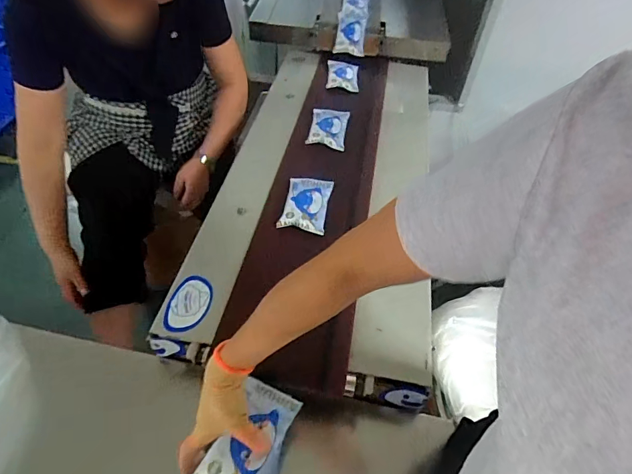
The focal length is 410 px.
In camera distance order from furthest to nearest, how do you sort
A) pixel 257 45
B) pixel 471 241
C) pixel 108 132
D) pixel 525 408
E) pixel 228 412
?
1. pixel 257 45
2. pixel 108 132
3. pixel 228 412
4. pixel 471 241
5. pixel 525 408

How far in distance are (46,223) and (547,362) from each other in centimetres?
101.0

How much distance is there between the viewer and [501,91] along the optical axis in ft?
3.681

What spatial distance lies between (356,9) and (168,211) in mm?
793

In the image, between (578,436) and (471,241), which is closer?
(578,436)

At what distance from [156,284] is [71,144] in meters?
0.451

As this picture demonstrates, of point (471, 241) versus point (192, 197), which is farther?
point (192, 197)

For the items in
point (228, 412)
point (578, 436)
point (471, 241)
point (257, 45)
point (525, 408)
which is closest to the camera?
point (578, 436)

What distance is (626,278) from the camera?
0.176m

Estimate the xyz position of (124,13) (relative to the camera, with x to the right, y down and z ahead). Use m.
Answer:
(-0.401, -0.468, 0.863)

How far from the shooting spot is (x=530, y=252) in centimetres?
22.1

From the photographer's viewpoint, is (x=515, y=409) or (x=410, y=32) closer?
(x=515, y=409)

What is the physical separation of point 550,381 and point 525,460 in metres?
0.040

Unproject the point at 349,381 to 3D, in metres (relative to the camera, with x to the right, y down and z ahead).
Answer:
(0.047, 0.203, 0.580)

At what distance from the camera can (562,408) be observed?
190mm

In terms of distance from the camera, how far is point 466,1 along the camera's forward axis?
4.192ft

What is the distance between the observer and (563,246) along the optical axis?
204 mm

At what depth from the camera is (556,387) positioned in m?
0.194

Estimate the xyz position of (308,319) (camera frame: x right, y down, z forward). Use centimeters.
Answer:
(-0.8, 8.9, 44.5)

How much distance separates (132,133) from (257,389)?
2.658ft

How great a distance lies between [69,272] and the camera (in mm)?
939

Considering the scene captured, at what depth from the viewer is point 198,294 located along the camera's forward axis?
66.3cm

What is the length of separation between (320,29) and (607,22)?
762 millimetres
